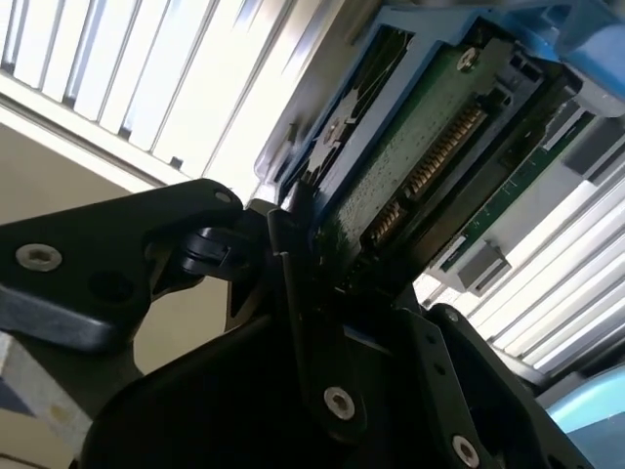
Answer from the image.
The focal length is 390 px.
Input: Out of pixel (361,265) and pixel (58,70), which is closer in?
Output: pixel (361,265)
Input: Give me the depth of pixel (441,323). (Unit: millimetres)
Output: 111
Input: Estimate the distance from the camera to pixel (255,162). (Unit: millimetres)
Output: 282
